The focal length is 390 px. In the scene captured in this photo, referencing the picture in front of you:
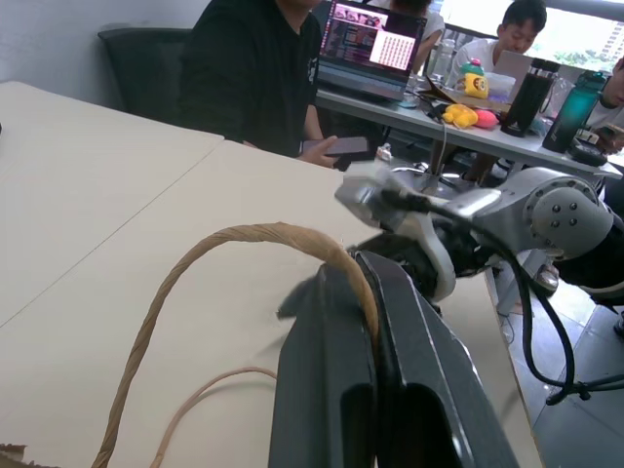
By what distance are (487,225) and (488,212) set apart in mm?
10

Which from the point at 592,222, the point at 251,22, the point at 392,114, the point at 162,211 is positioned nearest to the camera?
the point at 592,222

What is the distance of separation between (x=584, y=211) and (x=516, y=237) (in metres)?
0.051

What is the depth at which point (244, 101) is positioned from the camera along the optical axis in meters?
0.901

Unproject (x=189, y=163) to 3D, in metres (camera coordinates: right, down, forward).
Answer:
(-0.193, -0.118, 0.610)

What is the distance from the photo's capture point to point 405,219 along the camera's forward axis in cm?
27.3

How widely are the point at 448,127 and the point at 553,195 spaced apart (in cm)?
99.2

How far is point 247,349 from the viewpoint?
32.3 cm

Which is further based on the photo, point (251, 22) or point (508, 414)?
point (251, 22)

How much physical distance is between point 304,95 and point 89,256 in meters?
0.825

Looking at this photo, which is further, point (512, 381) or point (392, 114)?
point (392, 114)

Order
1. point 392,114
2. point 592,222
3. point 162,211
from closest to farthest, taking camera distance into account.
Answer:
1. point 592,222
2. point 162,211
3. point 392,114

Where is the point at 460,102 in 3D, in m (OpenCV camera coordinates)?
(0.510, -0.460, 1.300)

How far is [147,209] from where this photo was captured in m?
0.479

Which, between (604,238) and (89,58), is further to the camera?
(89,58)

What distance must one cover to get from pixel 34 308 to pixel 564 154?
137.8cm

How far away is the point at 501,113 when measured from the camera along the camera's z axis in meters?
1.317

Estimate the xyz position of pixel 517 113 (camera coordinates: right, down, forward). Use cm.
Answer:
(68.8, -41.5, 127.0)

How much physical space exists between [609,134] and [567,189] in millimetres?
1320

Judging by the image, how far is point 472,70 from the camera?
1.454 metres

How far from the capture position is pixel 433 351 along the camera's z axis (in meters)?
0.062

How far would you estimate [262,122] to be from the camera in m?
0.982

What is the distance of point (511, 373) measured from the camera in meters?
0.354
